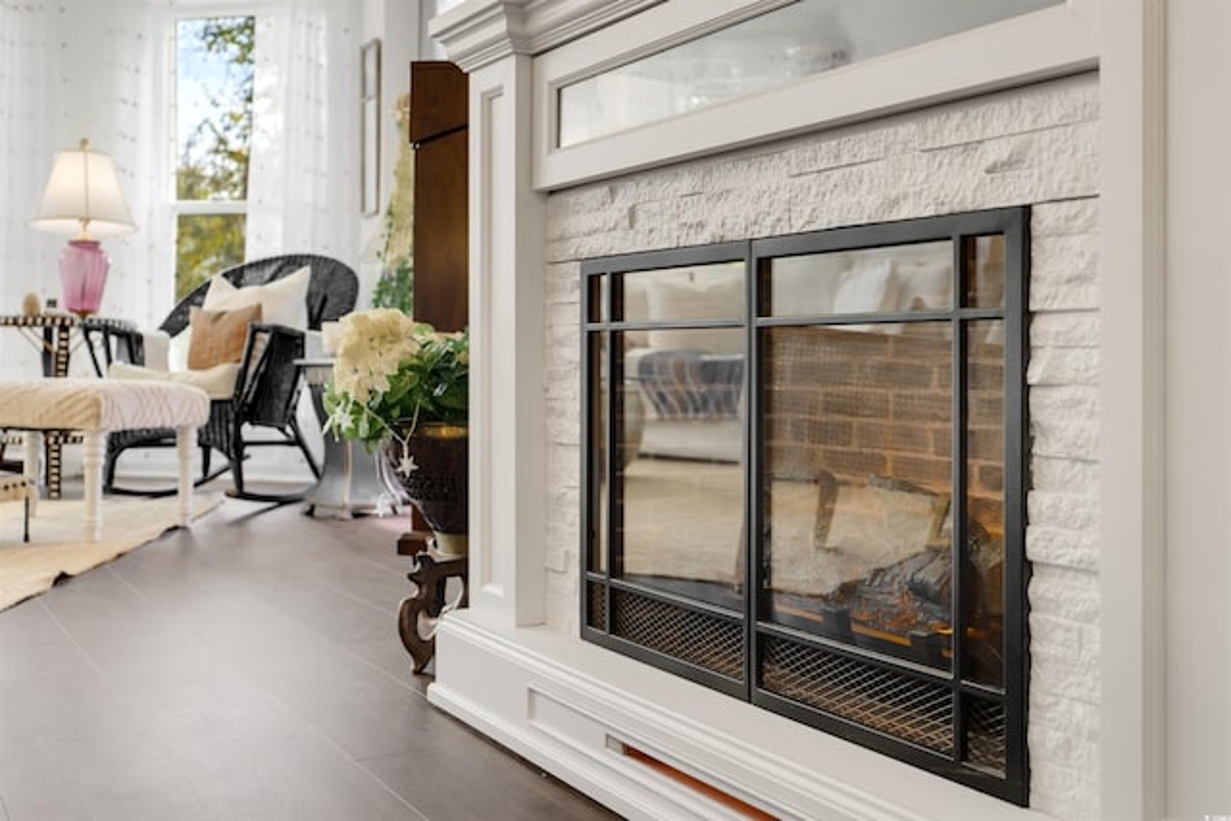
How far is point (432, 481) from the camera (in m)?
2.11
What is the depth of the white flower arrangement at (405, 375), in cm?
210.5
